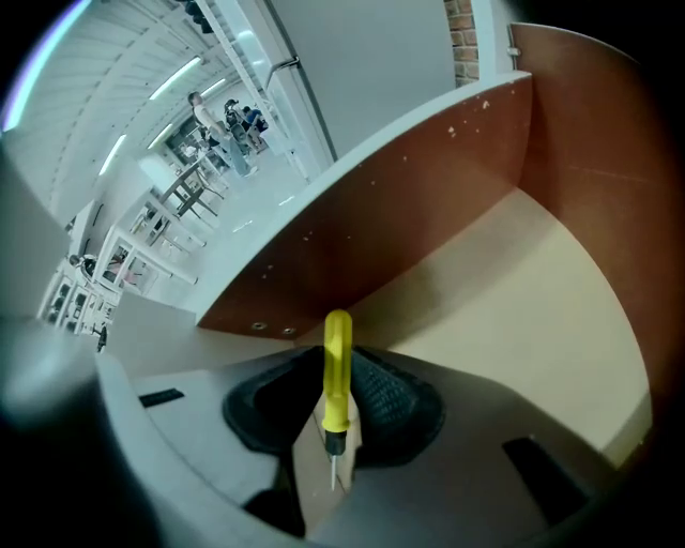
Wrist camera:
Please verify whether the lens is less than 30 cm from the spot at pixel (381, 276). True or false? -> True.
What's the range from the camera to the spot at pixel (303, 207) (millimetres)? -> Estimated at 61 mm.
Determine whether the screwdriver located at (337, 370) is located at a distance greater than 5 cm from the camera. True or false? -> True.
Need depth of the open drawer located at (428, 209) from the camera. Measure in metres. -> That's 0.083 m.
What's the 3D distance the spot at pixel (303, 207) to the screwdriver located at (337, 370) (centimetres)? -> Straight line: 10.5 cm.
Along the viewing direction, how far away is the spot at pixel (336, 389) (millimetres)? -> It's about 101 mm away.
